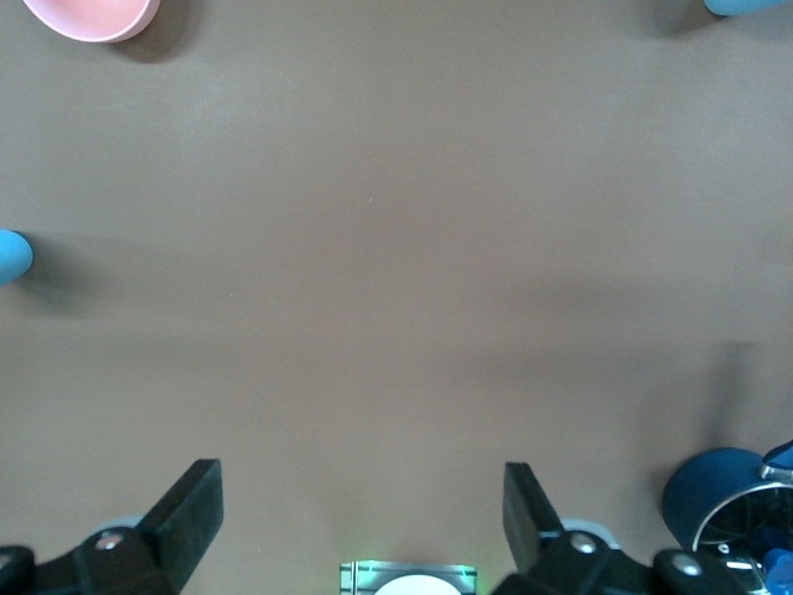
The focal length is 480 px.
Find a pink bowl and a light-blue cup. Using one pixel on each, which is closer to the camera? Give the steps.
Pink bowl: pixel (100, 21), depth ≈ 47.7 cm
Light-blue cup: pixel (15, 248), depth ≈ 53.4 cm
Compare the depths: 47.7 < 53.4
Closer: pink bowl
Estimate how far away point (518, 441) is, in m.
0.626
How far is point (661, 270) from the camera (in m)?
0.561
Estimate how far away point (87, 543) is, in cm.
10.3
